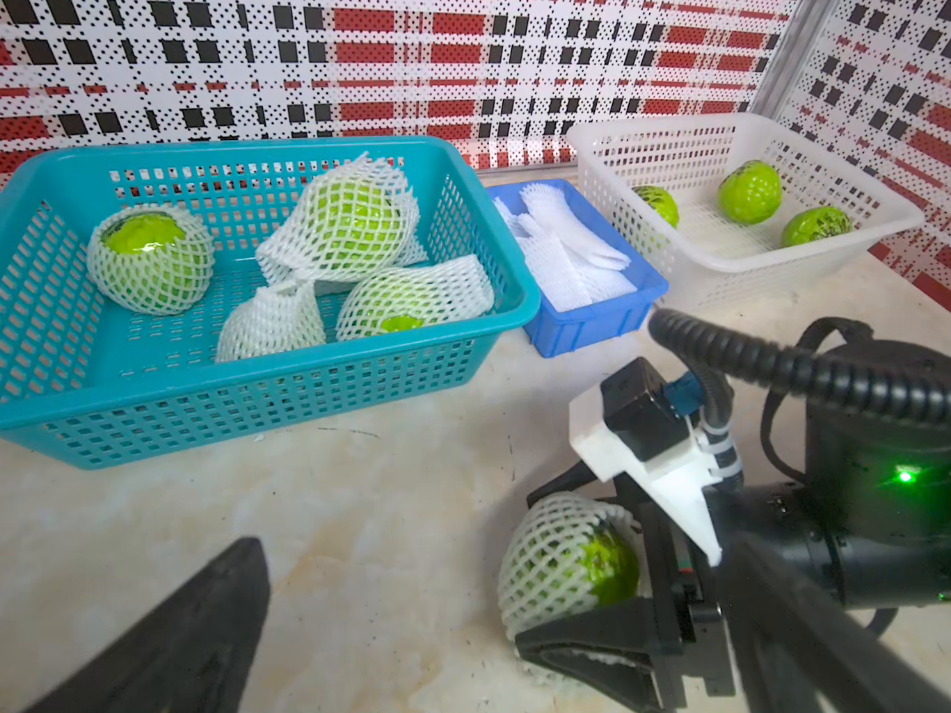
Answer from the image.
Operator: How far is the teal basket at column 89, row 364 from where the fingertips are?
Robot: 0.395 meters
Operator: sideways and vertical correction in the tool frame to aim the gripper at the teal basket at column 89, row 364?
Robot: left 0.302 meters / down 0.112 meters
